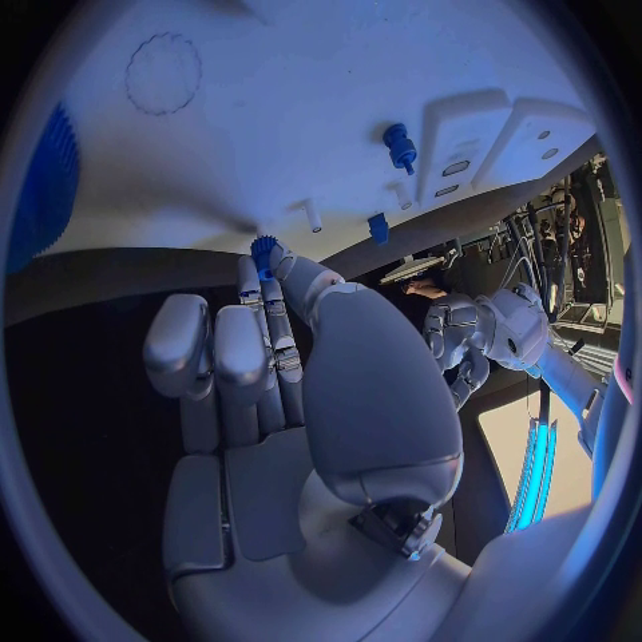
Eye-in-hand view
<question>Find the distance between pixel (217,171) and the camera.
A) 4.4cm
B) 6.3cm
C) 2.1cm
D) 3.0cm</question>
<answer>B</answer>
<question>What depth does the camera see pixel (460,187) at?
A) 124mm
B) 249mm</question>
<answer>A</answer>
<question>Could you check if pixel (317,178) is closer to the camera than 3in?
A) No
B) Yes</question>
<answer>A</answer>
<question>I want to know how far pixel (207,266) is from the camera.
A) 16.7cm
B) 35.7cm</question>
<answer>A</answer>
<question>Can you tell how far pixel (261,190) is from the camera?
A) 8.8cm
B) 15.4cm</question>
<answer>A</answer>
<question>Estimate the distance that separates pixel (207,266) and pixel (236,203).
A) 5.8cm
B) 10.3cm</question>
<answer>B</answer>
